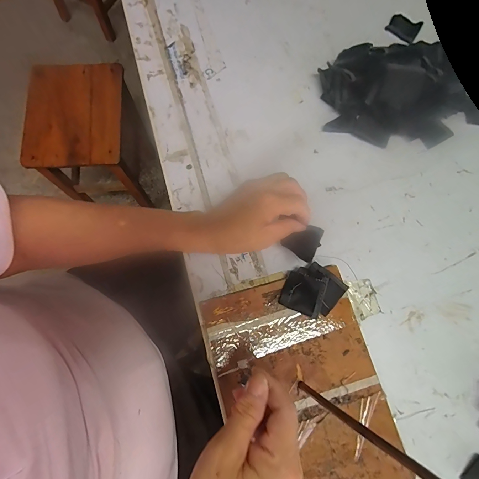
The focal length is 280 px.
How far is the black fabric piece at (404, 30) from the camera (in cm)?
47.7
